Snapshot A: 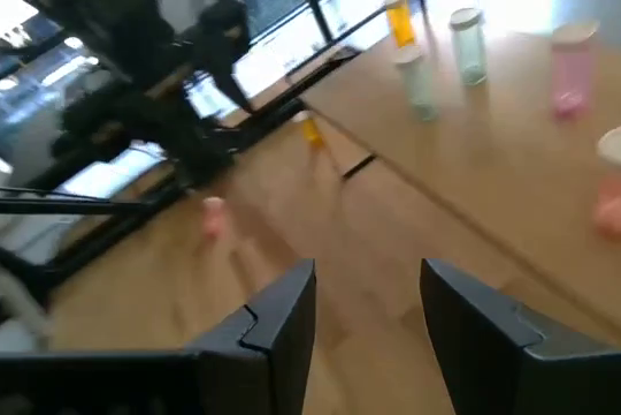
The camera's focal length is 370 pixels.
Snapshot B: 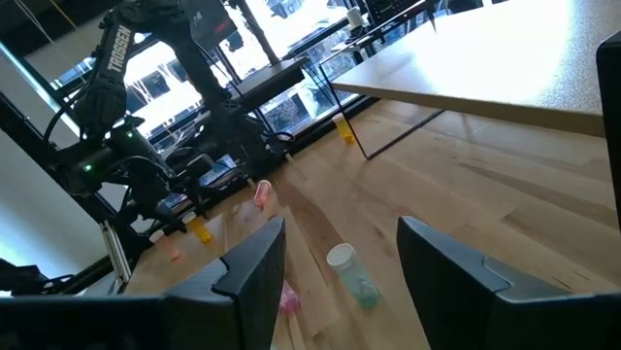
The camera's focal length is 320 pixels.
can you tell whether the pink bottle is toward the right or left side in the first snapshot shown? right
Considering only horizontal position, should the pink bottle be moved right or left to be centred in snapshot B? right
